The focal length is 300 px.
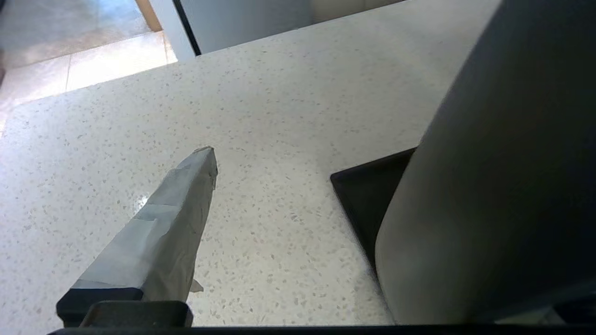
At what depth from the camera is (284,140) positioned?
302 mm

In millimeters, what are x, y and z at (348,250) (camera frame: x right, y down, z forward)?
(40, 62, 234)

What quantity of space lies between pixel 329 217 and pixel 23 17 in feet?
11.128

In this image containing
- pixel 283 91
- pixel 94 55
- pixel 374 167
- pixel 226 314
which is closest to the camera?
pixel 226 314

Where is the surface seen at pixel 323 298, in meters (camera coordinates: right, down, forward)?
(0.019, 0.092, 0.216)

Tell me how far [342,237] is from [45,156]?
1.057ft

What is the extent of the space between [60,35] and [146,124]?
263.9 centimetres

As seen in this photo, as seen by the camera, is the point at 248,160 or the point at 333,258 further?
the point at 248,160

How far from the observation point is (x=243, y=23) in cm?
127.6

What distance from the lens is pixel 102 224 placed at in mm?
267

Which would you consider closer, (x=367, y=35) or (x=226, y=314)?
(x=226, y=314)

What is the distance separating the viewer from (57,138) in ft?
1.101

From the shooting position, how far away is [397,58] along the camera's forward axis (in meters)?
0.360

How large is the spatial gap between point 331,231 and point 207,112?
0.632ft

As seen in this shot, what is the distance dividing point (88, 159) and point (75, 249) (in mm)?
101

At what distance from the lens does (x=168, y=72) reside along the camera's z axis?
384 mm

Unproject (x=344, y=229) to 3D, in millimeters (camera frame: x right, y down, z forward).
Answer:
(38, 48, 244)

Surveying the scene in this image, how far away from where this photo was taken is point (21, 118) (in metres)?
0.361

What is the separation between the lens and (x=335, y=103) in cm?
32.5

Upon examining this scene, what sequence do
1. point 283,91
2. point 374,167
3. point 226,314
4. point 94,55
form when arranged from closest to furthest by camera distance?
point 226,314 → point 374,167 → point 283,91 → point 94,55

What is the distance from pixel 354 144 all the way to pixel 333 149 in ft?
0.070

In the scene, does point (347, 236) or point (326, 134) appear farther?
point (326, 134)

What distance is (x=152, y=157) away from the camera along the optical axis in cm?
30.6
